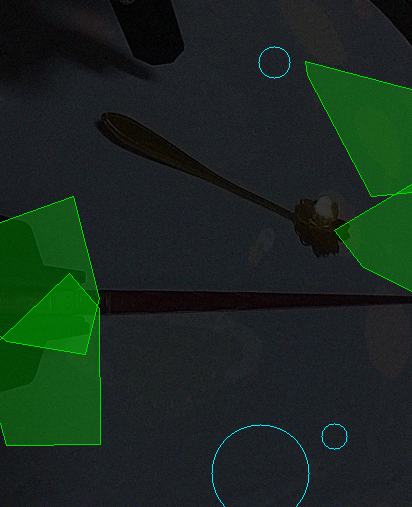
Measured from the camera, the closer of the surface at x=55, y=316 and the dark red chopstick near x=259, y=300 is the surface at x=55, y=316.
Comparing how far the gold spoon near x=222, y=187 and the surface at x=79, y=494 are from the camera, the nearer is the surface at x=79, y=494.
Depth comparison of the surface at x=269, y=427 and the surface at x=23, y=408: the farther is the surface at x=269, y=427.
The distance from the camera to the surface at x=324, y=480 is 6.6 inches.
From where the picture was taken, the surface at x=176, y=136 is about 6.5 inches away.
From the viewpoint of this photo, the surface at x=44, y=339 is 3.7 inches away.
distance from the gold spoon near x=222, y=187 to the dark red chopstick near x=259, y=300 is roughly 1.8 inches
